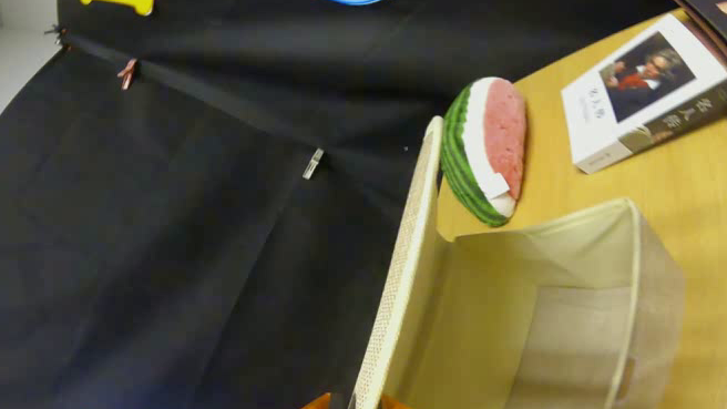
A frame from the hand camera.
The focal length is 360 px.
depth reading for the beige fabric storage box at (634, 323) (mm): 163
point (329, 185)/the toy watermelon slice at (490, 145) closer to camera: toy watermelon slice at (490, 145)
d(the toy watermelon slice at (490, 145), the beige fabric storage box at (634, 323)) (mm): 403
the white book at (645, 106) depth (from camera) (mm): 318
measured depth of point (525, 401) (mm): 333
